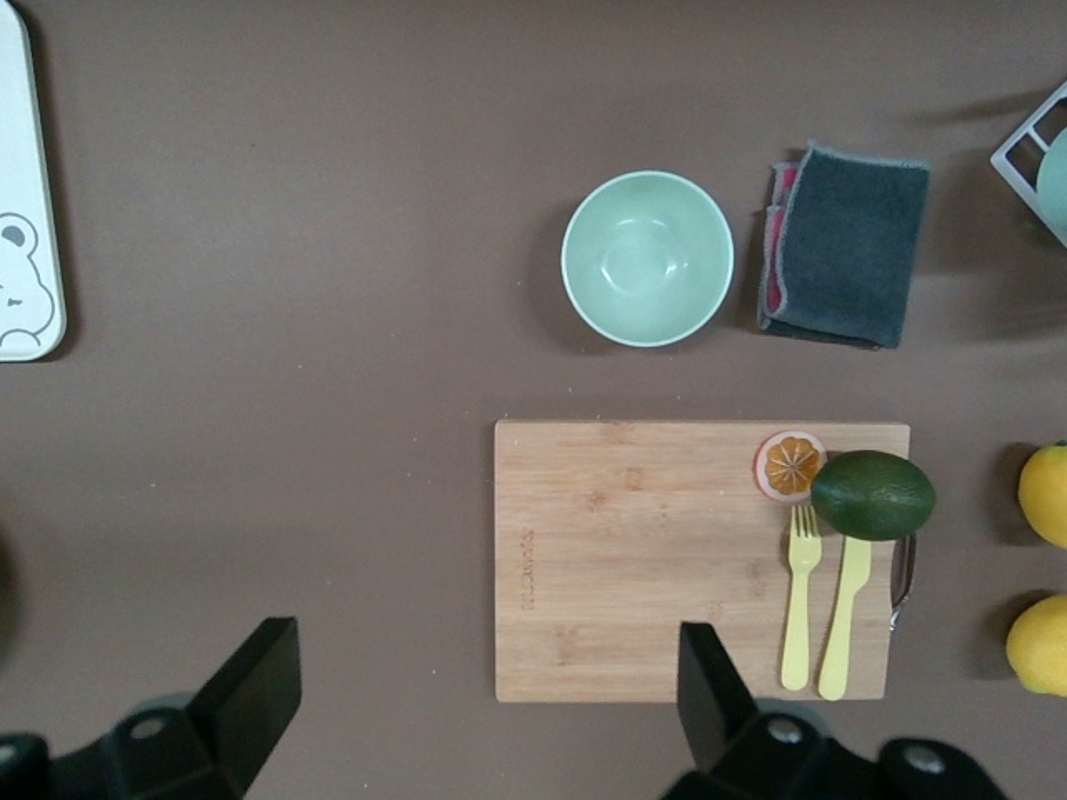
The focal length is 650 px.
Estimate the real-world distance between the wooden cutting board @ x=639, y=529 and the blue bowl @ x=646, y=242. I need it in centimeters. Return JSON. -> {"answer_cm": 22.3}
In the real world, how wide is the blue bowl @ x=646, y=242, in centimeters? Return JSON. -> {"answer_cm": 11.9}
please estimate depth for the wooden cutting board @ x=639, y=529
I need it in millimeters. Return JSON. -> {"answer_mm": 516}
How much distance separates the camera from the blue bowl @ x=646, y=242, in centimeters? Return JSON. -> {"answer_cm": 48.2}
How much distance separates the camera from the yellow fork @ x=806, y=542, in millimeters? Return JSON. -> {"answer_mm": 510}
